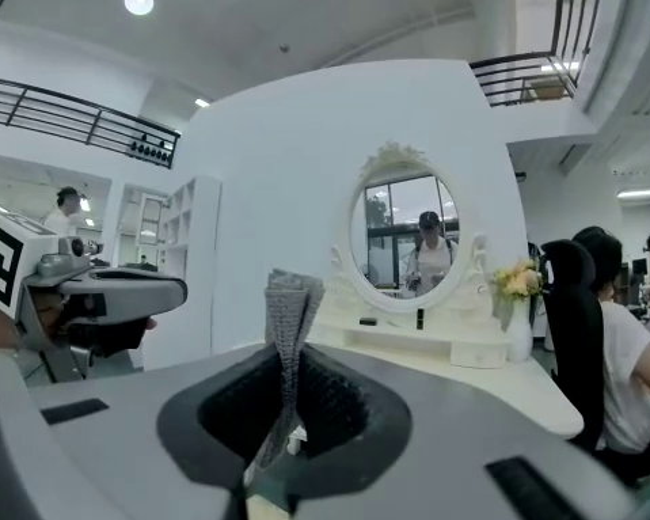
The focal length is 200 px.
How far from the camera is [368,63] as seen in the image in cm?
96.4

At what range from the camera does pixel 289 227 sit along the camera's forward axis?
3.801 feet

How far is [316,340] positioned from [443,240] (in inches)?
25.44

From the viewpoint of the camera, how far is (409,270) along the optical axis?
2.760 feet

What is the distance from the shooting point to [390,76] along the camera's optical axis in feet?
2.895

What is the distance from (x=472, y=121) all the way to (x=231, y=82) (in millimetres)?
5019

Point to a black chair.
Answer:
[574,327]

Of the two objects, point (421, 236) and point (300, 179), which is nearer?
point (421, 236)

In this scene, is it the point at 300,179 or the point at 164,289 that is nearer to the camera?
the point at 164,289

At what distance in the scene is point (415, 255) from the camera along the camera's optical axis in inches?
32.85

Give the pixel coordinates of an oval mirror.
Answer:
(407, 232)

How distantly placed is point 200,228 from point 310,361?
1798mm

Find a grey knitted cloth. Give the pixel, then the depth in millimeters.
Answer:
(293, 306), 105 millimeters

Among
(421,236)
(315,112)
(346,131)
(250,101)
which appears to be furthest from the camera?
(250,101)

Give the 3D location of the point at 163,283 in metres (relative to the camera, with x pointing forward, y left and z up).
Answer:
(0.141, 0.134, -0.022)

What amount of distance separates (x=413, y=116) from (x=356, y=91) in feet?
1.383

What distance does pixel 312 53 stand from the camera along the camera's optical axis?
3321mm

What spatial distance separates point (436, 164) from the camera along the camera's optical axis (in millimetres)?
751

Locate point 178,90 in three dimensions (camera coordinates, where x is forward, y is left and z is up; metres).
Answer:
(2.812, 2.999, 3.582)

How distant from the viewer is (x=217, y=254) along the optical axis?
5.081 ft
